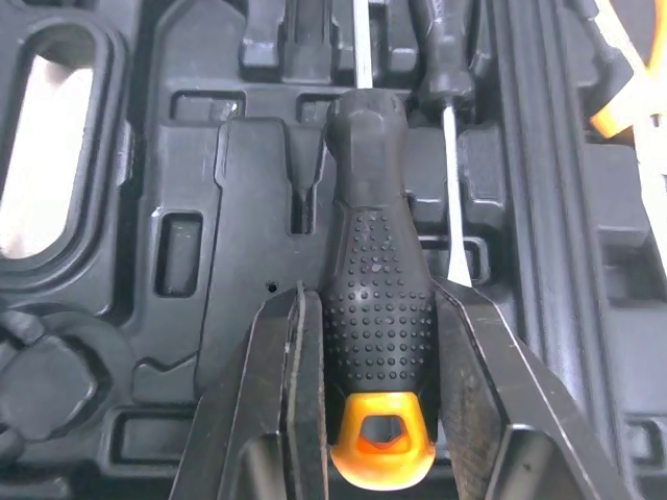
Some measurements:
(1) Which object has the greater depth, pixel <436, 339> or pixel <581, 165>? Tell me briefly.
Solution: Pixel <581, 165> is further away.
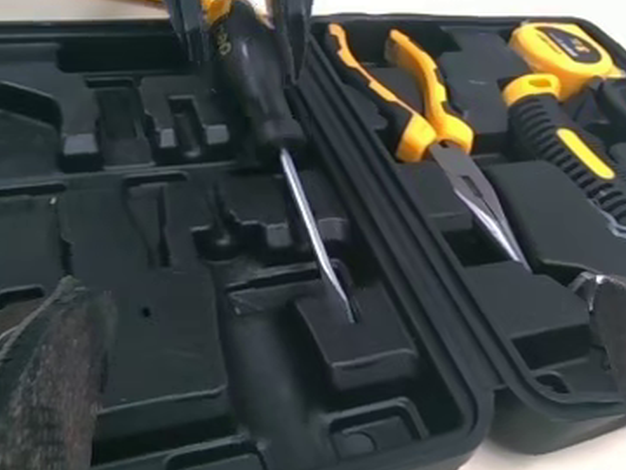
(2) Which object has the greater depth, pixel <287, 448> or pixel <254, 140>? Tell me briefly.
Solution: Pixel <254, 140> is further away.
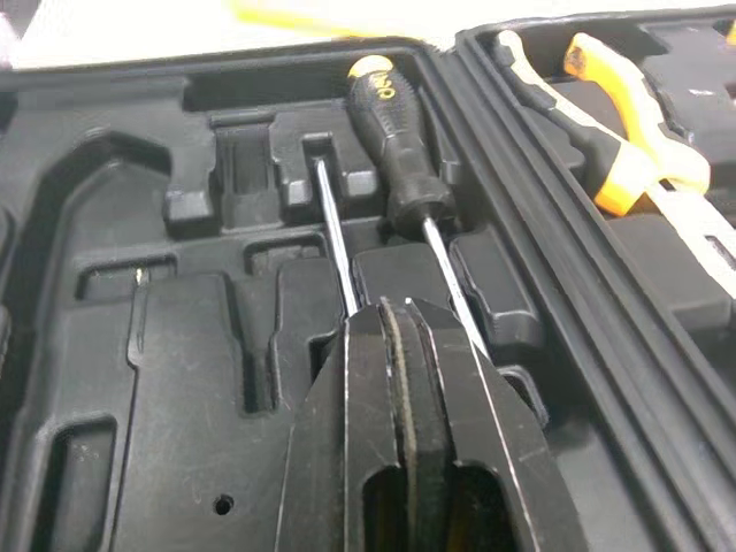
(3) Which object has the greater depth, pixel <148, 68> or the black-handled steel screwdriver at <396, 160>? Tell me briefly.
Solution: Pixel <148, 68> is further away.
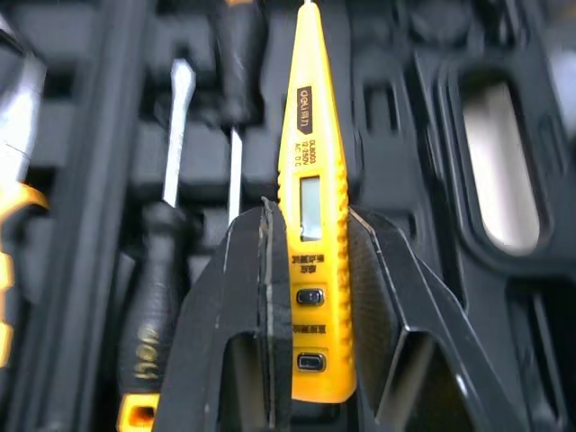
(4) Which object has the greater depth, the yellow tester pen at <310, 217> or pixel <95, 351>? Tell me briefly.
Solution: Pixel <95, 351> is further away.
